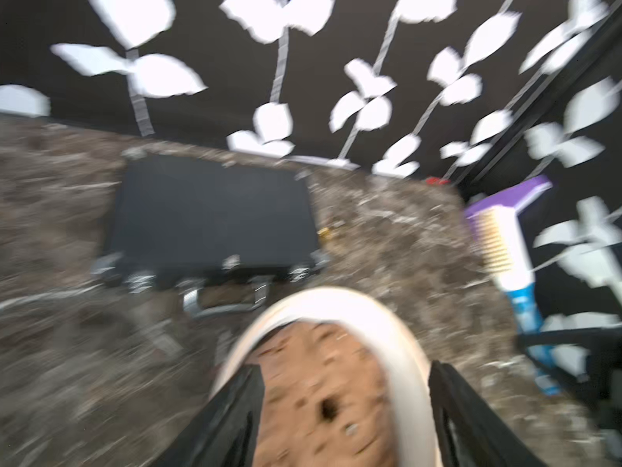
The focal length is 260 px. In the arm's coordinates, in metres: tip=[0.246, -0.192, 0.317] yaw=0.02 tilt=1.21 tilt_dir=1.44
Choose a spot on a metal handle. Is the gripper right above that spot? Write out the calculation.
Metal handle: at (262, 281)
Going straight down, the gripper lands at: (249, 440)
Gap right in the picture ≈ -0.024 m (as if seen from straight overhead; perspective puts the point's pixel right of the landing spot)
Gap up in the picture ≈ 0.188 m
Picture right, in the arm's axes = (cos(yaw), sin(yaw)) = (cos(0.02), sin(0.02)) = (1.000, 0.020)
Picture up, in the arm's axes = (-sin(yaw), cos(yaw)) = (-0.020, 1.000)
Move = gap right · picture right + gap up · picture up = -0.024 · (1.000, 0.020) + 0.188 · (-0.020, 1.000) = (-0.028, 0.188) m
Goal = tip + move = (0.246, -0.192) + (-0.028, 0.188) = (0.218, -0.004) m
Length of the move = √((-0.028)² + 0.188²) = 0.190 m
Lined up (within 0.02 m)? 0.190 ≥ 0.02, so no
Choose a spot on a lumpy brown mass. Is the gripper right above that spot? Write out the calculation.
Lumpy brown mass: at (327, 415)
Going straight down, the gripper lands at: (249, 440)
Gap right in the picture ≈ 0.055 m
Gap up in the picture ≈ 0.012 m
Picture right, in the arm's axes = (cos(yaw), sin(yaw)) = (cos(0.02), sin(0.02)) = (1.000, 0.020)
Picture up, in the arm's axes = (-sin(yaw), cos(yaw)) = (-0.020, 1.000)
Move = gap right · picture right + gap up · picture up = 0.055 · (1.000, 0.020) + 0.012 · (-0.020, 1.000) = (0.055, 0.013) m
Goal = tip + move = (0.246, -0.192) + (0.055, 0.013) = (0.301, -0.179) m
Length of the move = √(0.055² + 0.013²) = 0.057 m
Lined up (within 0.02 m)? 0.057 ≥ 0.02, so no
